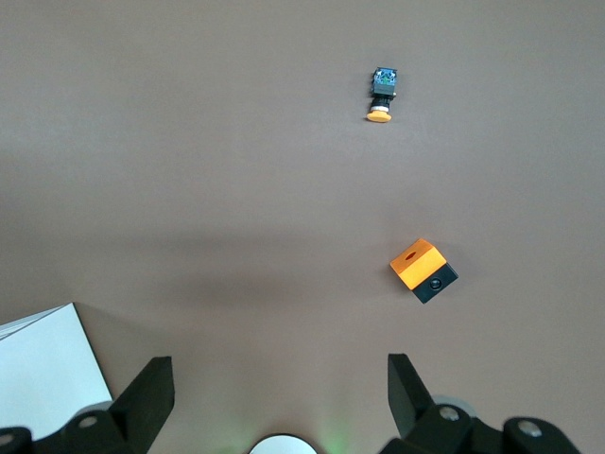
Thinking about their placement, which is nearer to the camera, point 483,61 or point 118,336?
point 483,61

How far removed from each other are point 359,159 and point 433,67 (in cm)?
18.8

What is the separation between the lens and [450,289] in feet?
2.140

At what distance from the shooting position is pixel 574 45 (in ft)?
1.900

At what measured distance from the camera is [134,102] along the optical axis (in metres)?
0.621

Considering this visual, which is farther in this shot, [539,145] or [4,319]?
[4,319]

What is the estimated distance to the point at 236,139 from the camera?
624 mm

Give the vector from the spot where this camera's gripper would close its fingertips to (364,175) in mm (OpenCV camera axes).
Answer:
(113, -150, 462)

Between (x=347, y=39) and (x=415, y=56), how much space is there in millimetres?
114

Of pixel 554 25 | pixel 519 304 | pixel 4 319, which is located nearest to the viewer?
pixel 554 25

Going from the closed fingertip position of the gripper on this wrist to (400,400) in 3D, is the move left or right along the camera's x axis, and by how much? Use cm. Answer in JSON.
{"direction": "right", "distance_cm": 4.6}

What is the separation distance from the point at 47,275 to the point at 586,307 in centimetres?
98.6

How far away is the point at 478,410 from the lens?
688mm

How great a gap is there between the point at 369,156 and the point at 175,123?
0.336 meters

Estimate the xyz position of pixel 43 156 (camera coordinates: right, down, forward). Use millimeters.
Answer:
(-461, -127, 641)

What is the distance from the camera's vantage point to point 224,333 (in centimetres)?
68.3

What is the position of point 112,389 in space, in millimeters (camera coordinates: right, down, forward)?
(-377, 315, 710)

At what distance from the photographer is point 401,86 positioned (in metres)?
0.599

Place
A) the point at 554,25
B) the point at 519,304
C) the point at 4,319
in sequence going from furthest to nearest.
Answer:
the point at 4,319 → the point at 519,304 → the point at 554,25

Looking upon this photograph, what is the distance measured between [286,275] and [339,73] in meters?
0.357

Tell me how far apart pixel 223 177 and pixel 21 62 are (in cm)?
39.2

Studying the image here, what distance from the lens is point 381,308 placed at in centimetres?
66.3

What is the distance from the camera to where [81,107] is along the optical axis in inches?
24.61

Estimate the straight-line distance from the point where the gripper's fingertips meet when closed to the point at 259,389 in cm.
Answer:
59.5

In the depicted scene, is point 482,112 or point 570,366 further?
point 570,366

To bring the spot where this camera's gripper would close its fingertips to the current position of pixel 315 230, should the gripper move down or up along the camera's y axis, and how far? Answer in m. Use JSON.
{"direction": "up", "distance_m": 0.057}

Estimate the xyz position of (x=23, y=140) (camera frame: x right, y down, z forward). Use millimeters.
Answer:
(-496, -155, 638)
